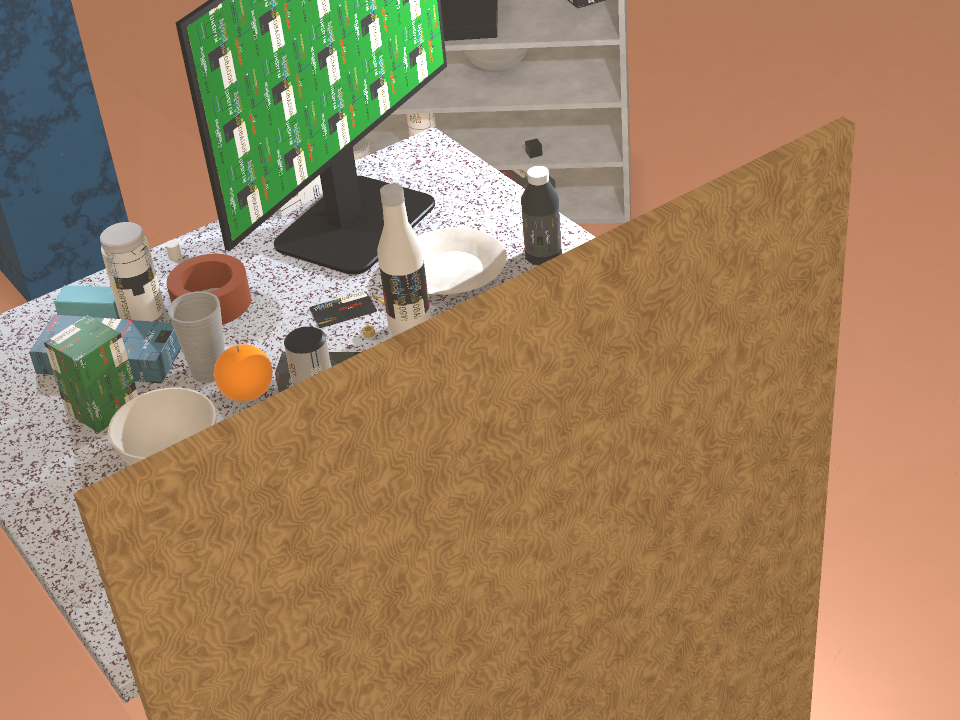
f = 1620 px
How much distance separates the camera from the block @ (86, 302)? 7.6 feet
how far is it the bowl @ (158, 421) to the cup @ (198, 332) 0.4 feet
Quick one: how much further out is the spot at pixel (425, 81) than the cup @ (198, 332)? 1.2 feet
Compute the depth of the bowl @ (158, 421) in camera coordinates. 6.9 feet
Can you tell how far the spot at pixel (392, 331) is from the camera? 7.3 feet
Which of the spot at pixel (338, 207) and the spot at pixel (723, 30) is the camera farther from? The spot at pixel (723, 30)
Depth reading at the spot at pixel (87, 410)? 6.9 feet
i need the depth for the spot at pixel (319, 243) 7.9 feet
